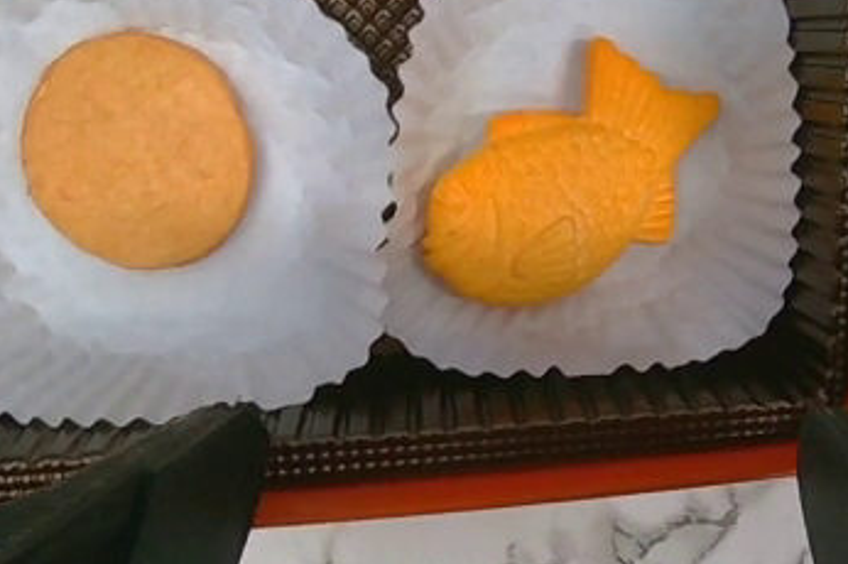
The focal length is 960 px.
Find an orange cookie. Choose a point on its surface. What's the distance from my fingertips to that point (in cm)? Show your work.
Where the fingertips would meet: at (525, 430), depth ≈ 14.9 cm
Orange cookie: at (138, 155), depth ≈ 17.8 cm
Forward = object depth - fingertip depth = 17.8 - 14.9 = 2.9 cm
Right of the fingertips ≈ -7.3 cm
Down from the fingertips ≈ -4.7 cm
Distance = sqrt(forward^2 + right^2 + down^2) = sqrt(2.9^2 + (-7.3)^2 + (-4.7)^2) = 9.2 cm
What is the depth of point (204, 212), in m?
0.183
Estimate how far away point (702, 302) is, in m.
0.190
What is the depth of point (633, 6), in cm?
18.2
